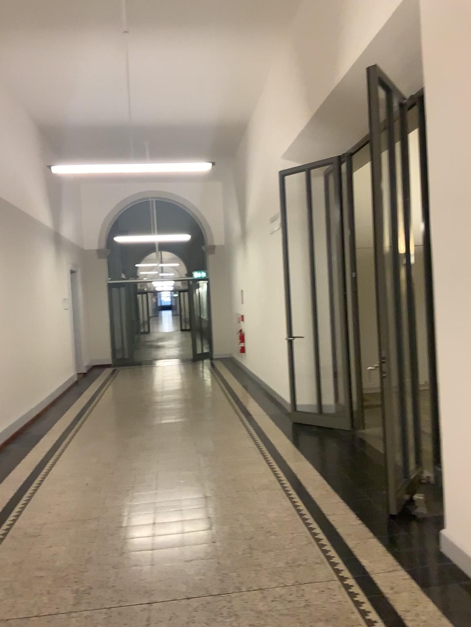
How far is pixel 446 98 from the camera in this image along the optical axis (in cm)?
276

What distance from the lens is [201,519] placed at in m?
3.67

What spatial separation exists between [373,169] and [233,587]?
271 centimetres

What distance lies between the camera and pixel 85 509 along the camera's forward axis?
398cm

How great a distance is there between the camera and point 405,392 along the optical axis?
3936 mm

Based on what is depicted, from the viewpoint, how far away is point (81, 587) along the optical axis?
113 inches

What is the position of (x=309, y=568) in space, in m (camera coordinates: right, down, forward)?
(0.42, 1.49, 2.96)

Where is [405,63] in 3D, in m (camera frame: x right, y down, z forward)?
(1.26, -1.80, 3.87)

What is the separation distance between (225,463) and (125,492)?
1.00 metres

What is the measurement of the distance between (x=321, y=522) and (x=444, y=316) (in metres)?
1.63

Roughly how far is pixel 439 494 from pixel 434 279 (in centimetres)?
130

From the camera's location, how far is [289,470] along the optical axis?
4.57 m

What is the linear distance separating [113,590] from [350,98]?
419 cm

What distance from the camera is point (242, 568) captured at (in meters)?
2.99

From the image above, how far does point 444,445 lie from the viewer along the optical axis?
3033 mm

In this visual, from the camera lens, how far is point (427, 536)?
3236 mm

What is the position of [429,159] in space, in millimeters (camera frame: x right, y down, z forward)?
(1094, -829, 2928)
